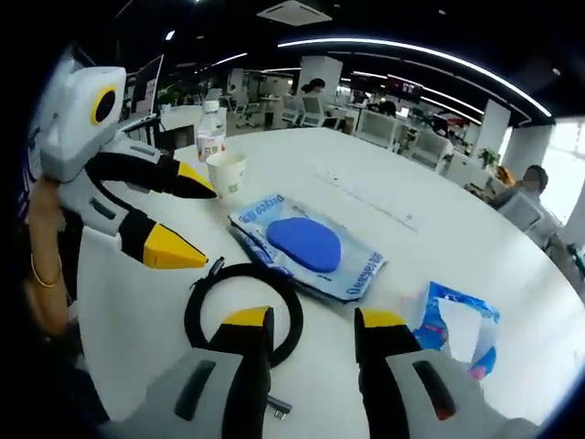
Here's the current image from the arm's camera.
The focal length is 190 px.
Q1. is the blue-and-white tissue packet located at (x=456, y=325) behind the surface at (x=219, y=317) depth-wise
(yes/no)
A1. no

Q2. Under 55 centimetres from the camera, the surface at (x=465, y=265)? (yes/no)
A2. yes

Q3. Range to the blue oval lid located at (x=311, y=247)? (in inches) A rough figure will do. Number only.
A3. 10

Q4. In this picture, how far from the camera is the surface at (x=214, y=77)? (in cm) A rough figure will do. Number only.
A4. 354

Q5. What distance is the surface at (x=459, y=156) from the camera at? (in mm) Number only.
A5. 2139

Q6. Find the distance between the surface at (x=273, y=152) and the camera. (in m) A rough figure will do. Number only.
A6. 0.58

